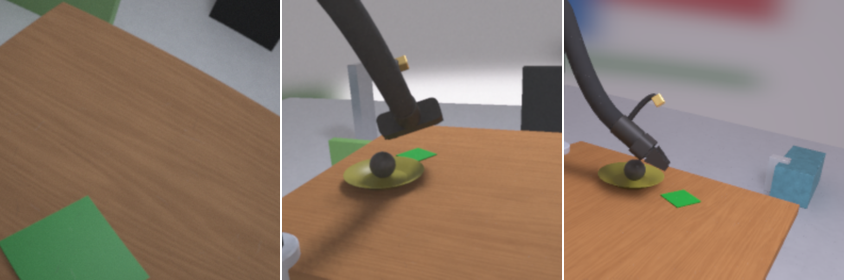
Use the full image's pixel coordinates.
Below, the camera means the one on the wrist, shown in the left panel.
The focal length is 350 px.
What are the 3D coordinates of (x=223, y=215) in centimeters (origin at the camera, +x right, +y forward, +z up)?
(6.9, 27.5, -6.2)

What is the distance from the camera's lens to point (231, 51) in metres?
2.285

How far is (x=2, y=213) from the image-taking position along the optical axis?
0.220 meters

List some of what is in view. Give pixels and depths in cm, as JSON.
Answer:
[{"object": "tile", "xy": [73, 264], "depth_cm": 21.1}]

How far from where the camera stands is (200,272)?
23.8cm

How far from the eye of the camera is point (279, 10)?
224.6 centimetres

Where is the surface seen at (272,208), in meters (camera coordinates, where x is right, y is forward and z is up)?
(0.120, 0.296, -0.062)

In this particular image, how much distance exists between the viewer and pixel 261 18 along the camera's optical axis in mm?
2348

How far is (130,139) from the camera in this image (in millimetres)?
295

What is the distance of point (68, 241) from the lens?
0.722 ft

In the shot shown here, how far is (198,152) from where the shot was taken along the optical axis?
30.9cm
